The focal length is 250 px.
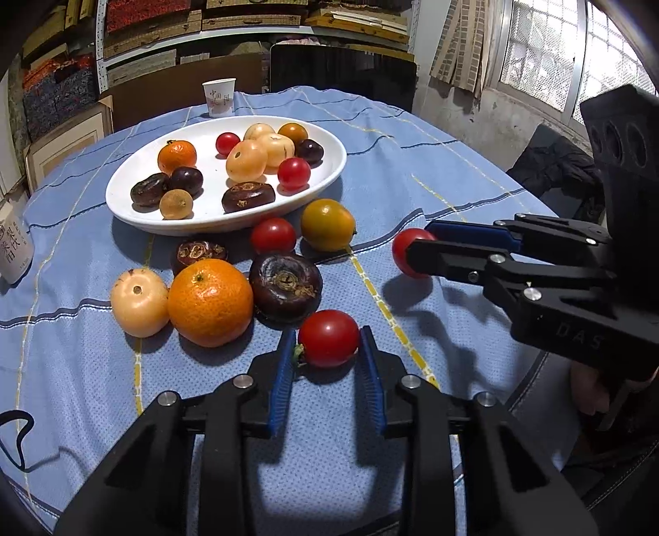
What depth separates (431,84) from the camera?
4.166ft

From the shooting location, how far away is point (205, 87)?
375 millimetres

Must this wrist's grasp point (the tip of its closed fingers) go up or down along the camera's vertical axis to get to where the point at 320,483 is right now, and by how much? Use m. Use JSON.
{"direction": "down", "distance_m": 0.061}

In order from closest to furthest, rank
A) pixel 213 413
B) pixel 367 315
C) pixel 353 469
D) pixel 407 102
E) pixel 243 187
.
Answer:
1. pixel 213 413
2. pixel 353 469
3. pixel 367 315
4. pixel 243 187
5. pixel 407 102

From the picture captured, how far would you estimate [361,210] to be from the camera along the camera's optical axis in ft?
0.74

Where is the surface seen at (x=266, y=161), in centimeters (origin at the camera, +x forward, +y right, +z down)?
(21.6, -5.6, -10.2)

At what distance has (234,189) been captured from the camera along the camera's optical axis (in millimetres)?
179

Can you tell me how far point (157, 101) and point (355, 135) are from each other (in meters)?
1.19

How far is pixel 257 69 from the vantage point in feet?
3.22

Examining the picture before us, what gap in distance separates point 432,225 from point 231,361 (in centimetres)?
13.9

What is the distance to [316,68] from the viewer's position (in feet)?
3.41

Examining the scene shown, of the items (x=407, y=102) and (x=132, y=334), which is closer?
(x=132, y=334)

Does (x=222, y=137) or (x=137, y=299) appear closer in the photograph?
(x=137, y=299)

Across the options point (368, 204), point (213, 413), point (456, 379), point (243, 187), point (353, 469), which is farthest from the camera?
point (368, 204)

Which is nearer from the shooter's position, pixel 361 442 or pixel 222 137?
pixel 361 442

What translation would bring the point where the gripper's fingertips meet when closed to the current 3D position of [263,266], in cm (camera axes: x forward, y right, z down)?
(1.2, -3.6, -3.8)

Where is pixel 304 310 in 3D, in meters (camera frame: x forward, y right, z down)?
(0.138, -0.012, 0.021)

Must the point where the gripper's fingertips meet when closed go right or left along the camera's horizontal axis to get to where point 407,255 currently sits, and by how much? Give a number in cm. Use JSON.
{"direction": "right", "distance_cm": 4.2}

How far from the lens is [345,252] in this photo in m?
0.19

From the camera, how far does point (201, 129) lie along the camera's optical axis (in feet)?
0.93

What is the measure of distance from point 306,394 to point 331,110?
557mm

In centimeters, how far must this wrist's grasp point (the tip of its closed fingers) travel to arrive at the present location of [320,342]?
2.4

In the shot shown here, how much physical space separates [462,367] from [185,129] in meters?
0.40

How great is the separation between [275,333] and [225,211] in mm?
104

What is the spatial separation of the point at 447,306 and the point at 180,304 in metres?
0.16

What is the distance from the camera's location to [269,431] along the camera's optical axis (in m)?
0.06

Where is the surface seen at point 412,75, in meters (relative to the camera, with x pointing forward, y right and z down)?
(1.259, 0.589, -1.332)
